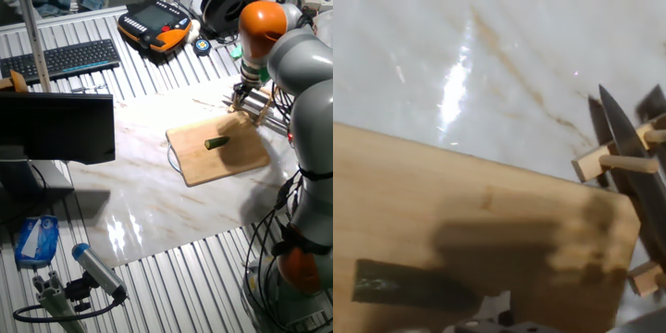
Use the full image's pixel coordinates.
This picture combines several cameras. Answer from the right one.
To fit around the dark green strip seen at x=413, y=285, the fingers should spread 2.9 centimetres.
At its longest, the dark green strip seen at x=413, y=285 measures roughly 9.1 centimetres.
